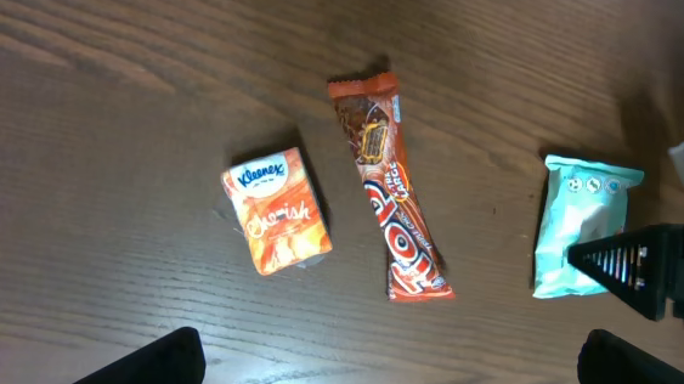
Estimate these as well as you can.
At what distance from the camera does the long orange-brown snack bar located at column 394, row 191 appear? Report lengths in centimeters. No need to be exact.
29 centimeters
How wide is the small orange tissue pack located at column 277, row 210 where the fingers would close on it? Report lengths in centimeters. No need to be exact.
5 centimeters
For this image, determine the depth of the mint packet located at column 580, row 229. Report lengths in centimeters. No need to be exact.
34 centimeters
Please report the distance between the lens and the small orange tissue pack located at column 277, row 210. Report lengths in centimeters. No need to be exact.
26 centimeters
